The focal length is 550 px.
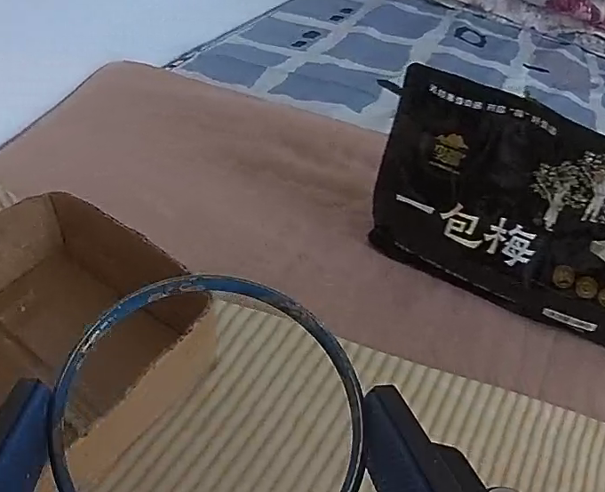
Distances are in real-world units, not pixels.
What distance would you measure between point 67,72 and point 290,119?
26.9 centimetres

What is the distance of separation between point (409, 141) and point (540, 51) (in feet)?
2.202

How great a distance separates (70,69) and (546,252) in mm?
538

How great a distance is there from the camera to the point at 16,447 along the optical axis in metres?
0.078

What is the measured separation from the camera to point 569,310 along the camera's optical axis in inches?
14.83

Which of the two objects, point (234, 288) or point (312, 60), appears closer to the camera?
point (234, 288)

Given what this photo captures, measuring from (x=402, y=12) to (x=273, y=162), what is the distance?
0.599 meters

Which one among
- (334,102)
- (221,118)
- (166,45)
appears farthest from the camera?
(166,45)

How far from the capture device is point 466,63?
78.8cm

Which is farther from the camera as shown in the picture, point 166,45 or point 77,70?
point 166,45

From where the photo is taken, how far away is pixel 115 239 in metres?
0.348

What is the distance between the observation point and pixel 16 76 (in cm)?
50.7

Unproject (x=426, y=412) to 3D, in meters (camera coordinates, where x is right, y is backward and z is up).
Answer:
(0.082, -0.332, -0.104)

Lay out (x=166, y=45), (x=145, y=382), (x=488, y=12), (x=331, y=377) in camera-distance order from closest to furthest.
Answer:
(x=145, y=382), (x=331, y=377), (x=166, y=45), (x=488, y=12)

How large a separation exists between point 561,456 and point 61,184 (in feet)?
1.538

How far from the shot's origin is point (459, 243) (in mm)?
399

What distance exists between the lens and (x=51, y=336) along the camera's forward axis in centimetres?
33.6

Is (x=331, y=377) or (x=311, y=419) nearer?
(x=311, y=419)

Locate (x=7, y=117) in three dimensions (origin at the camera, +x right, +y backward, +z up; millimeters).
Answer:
(-315, -517, 141)

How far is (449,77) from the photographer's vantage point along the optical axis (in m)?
0.364

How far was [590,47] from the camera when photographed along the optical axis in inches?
36.67

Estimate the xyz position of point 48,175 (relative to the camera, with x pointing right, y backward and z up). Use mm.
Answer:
(-241, -478, 68)

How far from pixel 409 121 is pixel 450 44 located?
21.16 inches
